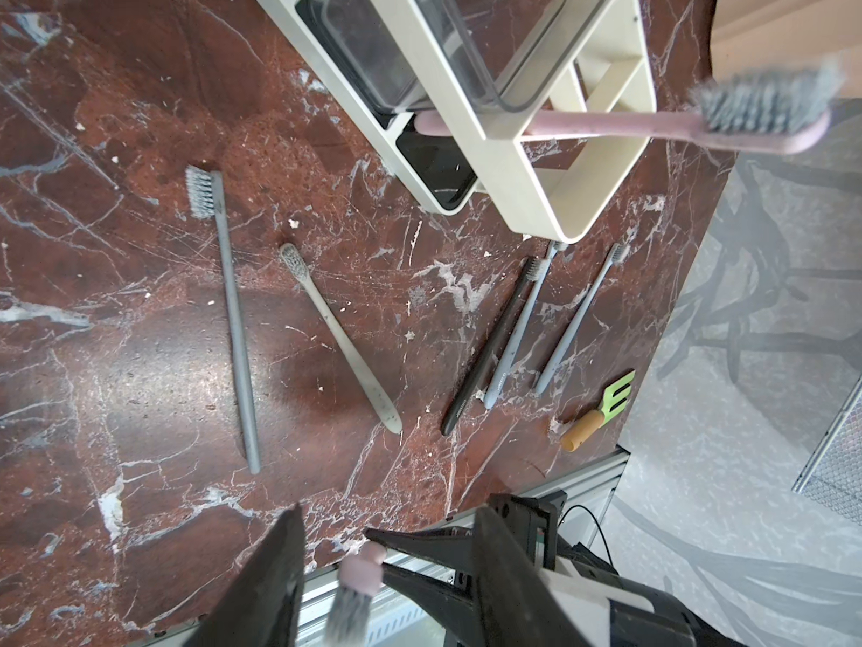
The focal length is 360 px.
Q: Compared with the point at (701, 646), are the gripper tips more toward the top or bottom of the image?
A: top
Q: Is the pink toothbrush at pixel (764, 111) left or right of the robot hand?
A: right
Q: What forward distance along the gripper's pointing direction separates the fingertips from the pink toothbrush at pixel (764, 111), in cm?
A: 2.7
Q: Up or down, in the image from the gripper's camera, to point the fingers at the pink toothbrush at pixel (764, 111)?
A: up
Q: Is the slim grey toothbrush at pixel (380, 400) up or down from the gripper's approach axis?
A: down
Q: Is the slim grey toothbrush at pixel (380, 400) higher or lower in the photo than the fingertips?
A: higher
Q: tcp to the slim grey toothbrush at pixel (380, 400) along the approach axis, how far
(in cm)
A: 17.5
